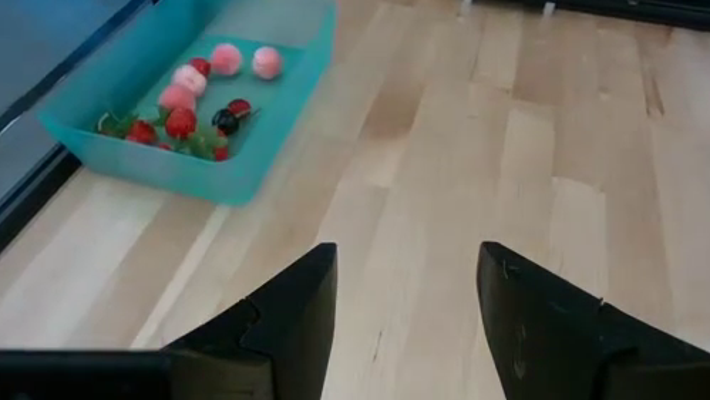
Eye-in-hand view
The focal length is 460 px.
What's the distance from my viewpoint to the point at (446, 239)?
38.0 centimeters.

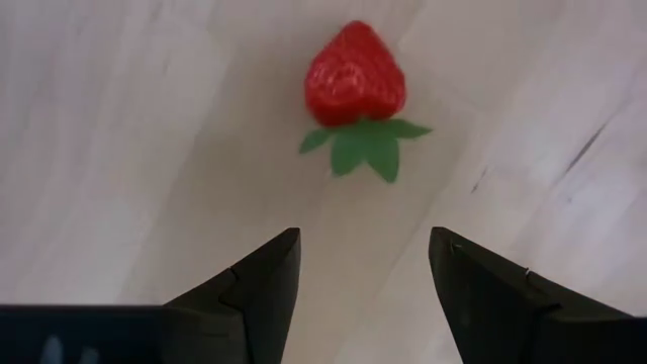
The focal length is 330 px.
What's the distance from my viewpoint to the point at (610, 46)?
13.2 centimeters.

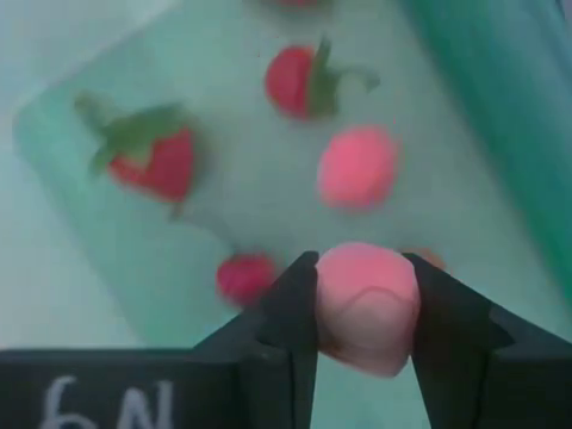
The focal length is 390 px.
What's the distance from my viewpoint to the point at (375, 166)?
12.7 centimeters.

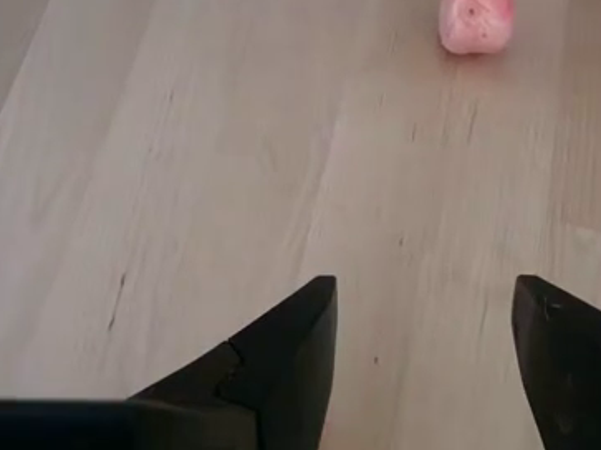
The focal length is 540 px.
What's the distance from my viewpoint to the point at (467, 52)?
22.0 centimeters.

